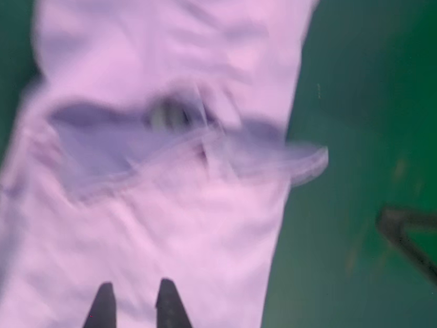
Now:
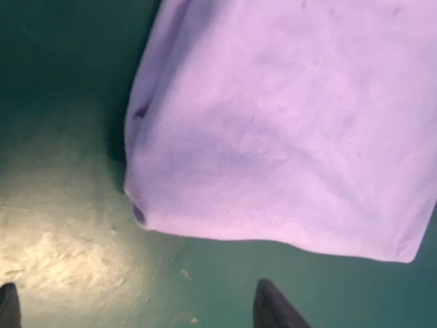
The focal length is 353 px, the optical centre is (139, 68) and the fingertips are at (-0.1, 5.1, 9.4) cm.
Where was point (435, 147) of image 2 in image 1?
[252, 262]
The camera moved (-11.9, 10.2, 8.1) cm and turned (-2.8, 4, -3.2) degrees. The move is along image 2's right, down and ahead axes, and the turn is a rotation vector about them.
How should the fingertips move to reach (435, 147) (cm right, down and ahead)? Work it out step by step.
Match in image 1: (252, 262)
Lens distortion: small
Corrected for the turn = (252, 262) rotated by (2.8, -4, 3.2) degrees = (213, 242)
Parallax in x = 213 - 435 = -222 px
Pixels from centre = 213 - 139 = 74 px
Depth = (focal length * move right - pixels from centre * move ahead) / parallax = (353 * (-11.9) - 74 * 8.1) / (-222) = (-4200.7 - 599.4) / (-222) = -4800.1 / (-222) = 21.6 cm
Right of the camera: about 18.1 cm
Down from the camera: about 4.5 cm
Offset = (right, down, depth) - fingertips = (18.1, 4.5, 21.6) - (-0.1, 5.1, 9.4) = (18.2, -0.6, 12.2) cm
Is that point where the fingertips would close? no
